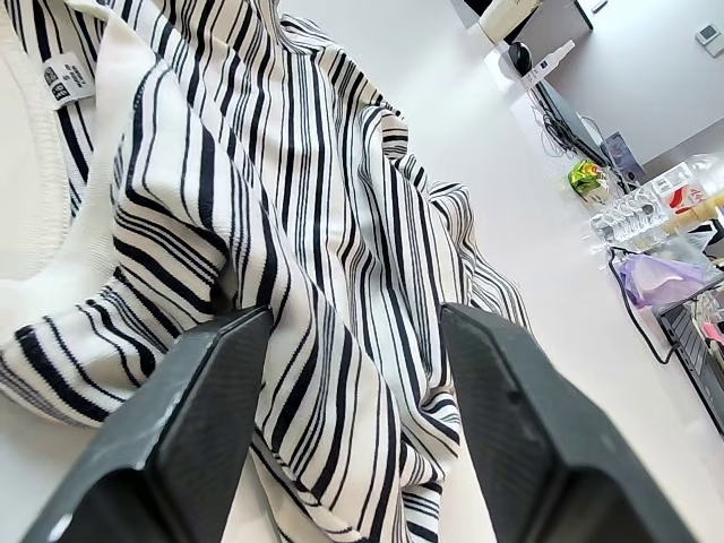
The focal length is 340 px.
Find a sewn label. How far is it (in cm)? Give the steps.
Position in the image: (68, 77)
Endpoints: (48, 85), (86, 71)
Apparent span = sqrt((86 - 48)**2 + (85 - 71)**2) = 40 px
Real span ~ 1.5 cm
Distance from the camera = focal length * real span / apparent span = 340 * 1.5 / 40 = 12.8 cm
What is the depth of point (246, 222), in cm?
9.7
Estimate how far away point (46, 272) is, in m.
0.100
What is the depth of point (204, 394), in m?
0.063
